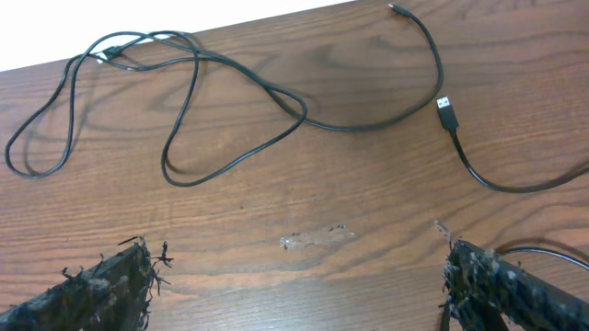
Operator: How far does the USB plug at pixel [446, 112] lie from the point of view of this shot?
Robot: 34.1 centimeters
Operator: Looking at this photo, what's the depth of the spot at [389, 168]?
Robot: 33.9 centimeters
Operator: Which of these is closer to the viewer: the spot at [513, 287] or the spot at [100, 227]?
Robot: the spot at [513, 287]
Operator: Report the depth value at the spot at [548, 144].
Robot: 32.6 centimeters
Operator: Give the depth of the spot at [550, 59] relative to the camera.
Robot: 35.2 centimeters
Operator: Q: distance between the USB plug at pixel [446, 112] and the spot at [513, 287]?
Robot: 31.6 centimeters
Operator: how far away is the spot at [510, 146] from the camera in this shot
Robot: 33.0 centimeters
